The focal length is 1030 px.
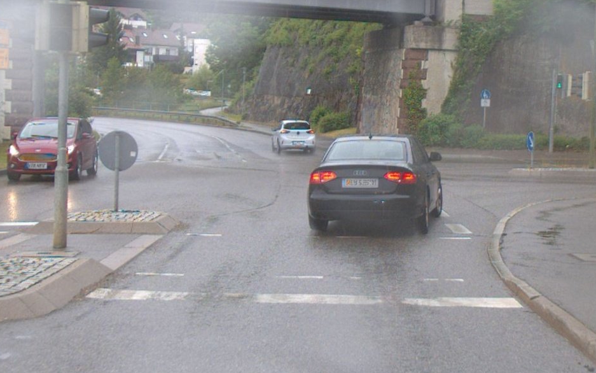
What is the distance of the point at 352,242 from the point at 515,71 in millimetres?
33543

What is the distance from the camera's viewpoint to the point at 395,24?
54044 millimetres

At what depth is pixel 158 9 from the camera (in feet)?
174

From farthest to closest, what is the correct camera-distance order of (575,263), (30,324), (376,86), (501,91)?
1. (376,86)
2. (501,91)
3. (575,263)
4. (30,324)

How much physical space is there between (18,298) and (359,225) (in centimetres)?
658

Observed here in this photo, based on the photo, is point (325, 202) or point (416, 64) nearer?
point (325, 202)

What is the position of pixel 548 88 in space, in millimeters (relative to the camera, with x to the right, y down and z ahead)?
(11091, -4132, 44805)

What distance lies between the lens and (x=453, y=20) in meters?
47.4

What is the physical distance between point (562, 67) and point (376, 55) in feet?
38.9

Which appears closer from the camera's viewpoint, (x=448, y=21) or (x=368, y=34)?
(x=448, y=21)

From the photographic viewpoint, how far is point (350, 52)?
2590 inches

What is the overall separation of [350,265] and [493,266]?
63.5 inches

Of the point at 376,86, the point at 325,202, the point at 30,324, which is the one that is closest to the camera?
the point at 30,324

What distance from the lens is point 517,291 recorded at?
979cm

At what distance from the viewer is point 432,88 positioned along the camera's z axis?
47.8 m

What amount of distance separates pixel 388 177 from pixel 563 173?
18.6m

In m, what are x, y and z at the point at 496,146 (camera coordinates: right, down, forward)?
(8.50, -1.62, 43.55)

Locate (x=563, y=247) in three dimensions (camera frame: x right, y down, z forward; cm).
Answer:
(349, 76, 1337)

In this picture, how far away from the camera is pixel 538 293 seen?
30.7 ft

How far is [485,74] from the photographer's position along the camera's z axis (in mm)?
46771

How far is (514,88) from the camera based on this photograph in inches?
1800

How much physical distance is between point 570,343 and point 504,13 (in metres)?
39.3

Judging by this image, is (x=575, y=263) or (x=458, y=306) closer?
(x=458, y=306)
